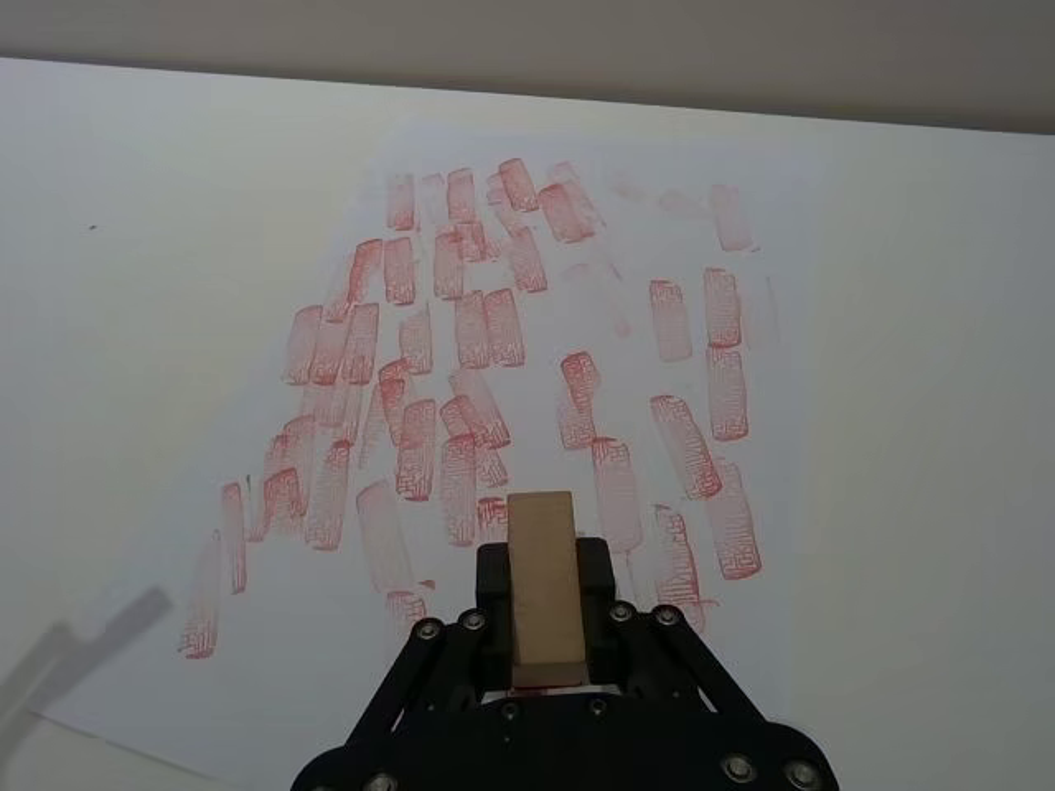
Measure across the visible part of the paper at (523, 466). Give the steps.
Physical span: about 21.3 cm
Endpoints: (198, 450), (799, 481)
Span in pixels = sqrt((799 - 198)^2 + (481 - 450)^2) = 602 px
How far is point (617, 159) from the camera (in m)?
0.310
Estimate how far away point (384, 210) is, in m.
0.306
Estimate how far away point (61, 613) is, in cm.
20.9
